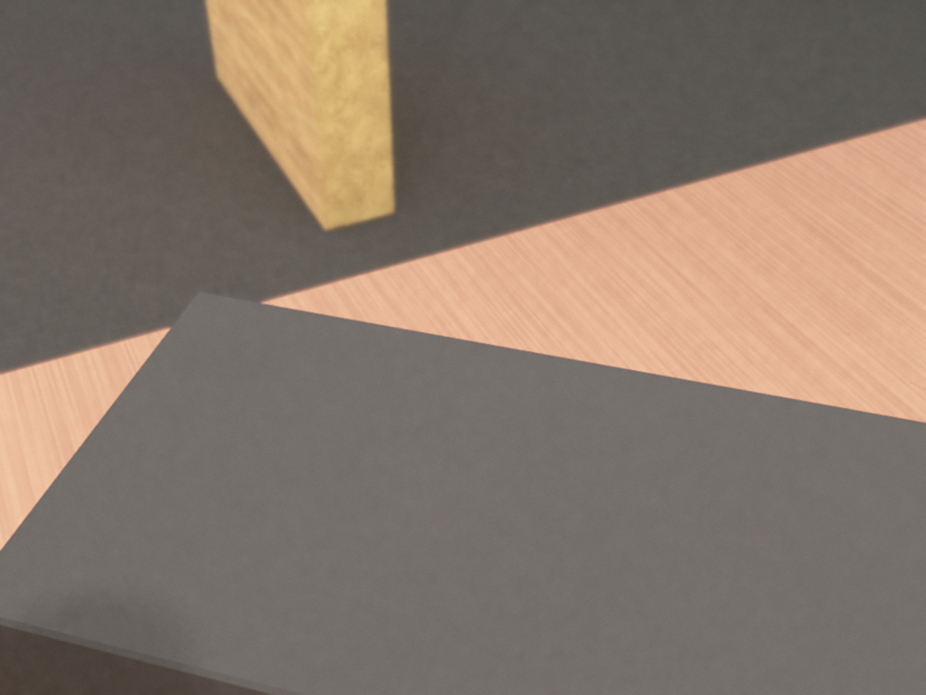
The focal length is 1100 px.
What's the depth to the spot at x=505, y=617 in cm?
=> 17.1
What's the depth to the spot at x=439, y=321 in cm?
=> 27.8
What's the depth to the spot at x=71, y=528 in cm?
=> 18.4
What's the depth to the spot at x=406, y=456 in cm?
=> 19.8
